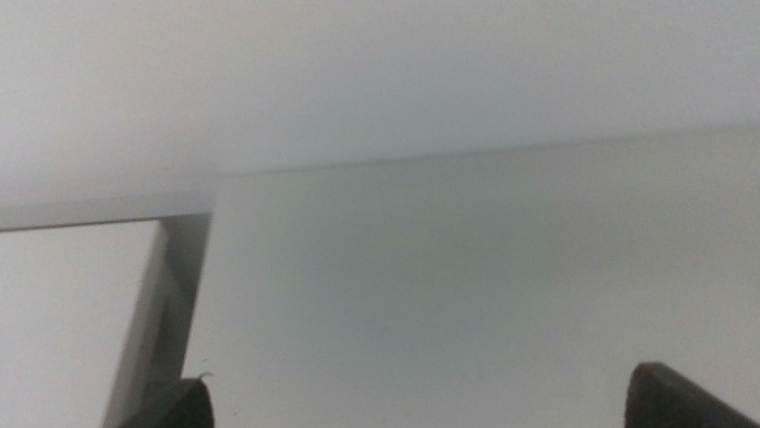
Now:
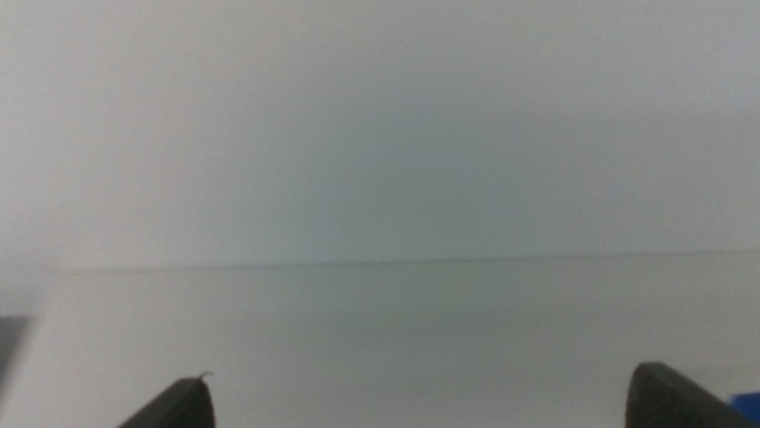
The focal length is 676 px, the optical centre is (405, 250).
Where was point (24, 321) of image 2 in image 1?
[208, 216]
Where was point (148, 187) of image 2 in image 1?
[296, 91]
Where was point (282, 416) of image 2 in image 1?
[435, 303]
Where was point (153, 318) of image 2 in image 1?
[312, 213]
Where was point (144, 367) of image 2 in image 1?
[310, 259]
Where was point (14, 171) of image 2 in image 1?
[178, 85]
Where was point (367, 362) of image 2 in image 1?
[511, 251]
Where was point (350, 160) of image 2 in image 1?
[487, 48]
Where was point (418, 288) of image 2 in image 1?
[559, 172]
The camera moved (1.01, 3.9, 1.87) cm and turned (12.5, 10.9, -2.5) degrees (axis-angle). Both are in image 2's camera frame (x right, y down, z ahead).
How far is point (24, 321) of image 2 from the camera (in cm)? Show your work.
Match in image 1: (208, 216)
Lens distortion: small
Without the rotation = (208, 216) rotated by (-12.5, -10.9, 2.5) degrees = (53, 356)
Disparity in y = 356 - 321 = 35 px
Pixels from centre = 356 - 250 = 106 px
Depth = (focal length * move down - pixels from centre * move ahead) / disparity = (676 * 3.9 - 106 * 1.87) / 35 = (2636.4 - 198.22) / 35 = 2438.18 / 35 = 69.7 cm
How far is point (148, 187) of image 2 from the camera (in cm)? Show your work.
Match in image 1: (296, 91)
Lens distortion: small
Without the rotation = (296, 91) rotated by (-12.5, -10.9, 2.5) degrees = (167, 230)
Disparity in y = 230 - 187 = 43 px
Pixels from centre = 230 - 250 = -20 px
Depth = (focal length * move down - pixels from centre * move ahead) / disparity = (676 * 3.9 - (-20) * 1.87) / 43 = (2636.4 - (-37.4)) / 43 = 2673.8 / 43 = 62.2 cm
